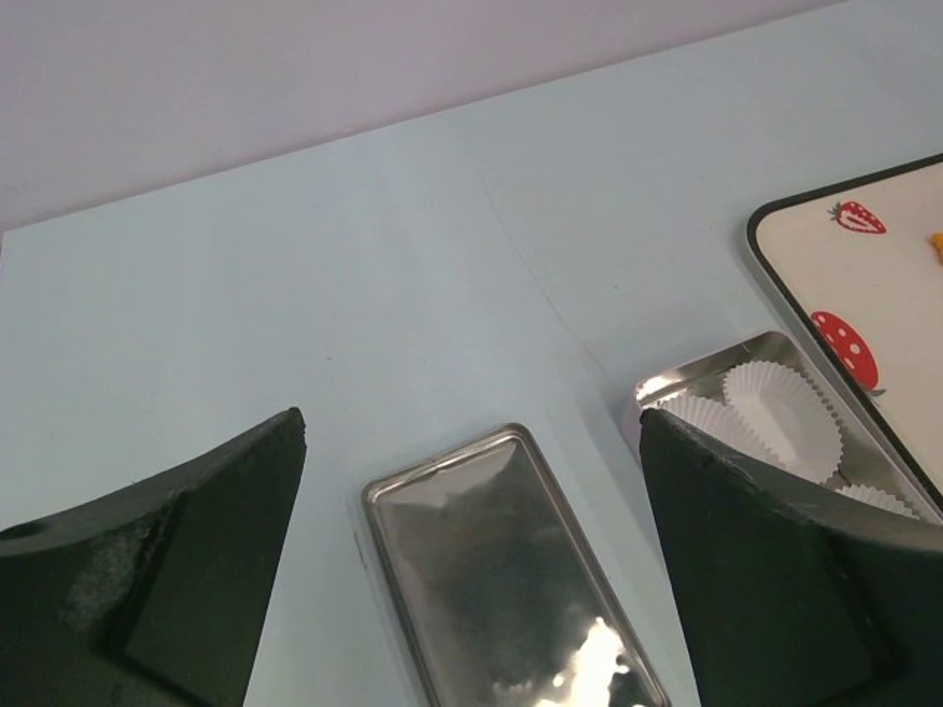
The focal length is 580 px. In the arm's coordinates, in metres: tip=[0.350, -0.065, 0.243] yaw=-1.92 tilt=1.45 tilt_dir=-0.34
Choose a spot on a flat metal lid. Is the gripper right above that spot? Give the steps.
Flat metal lid: pixel (501, 575)
Spot straight below the gripper: (501, 593)
Offset right in the picture ~ 0.000 m
Offset up in the picture ~ 0.011 m
Picture right, in the arm's axes = (cos(yaw), sin(yaw)) = (cos(-1.92), sin(-1.92)) = (-0.342, -0.940)
Picture up, in the arm's axes = (-sin(yaw), cos(yaw)) = (0.940, -0.342)
Move = offset right * picture right + offset up * picture up = 0.000 * (-0.342, -0.940) + 0.011 * (0.940, -0.342) = (0.010, -0.004) m
New position = tip + move = (0.350, -0.065) + (0.010, -0.004) = (0.360, -0.069) m
Distance to move = sqrt(0.010**2 + (-0.004)**2) = 0.011 m
Lined up (within 0.02 m)? 0.011 < 0.02, so yes
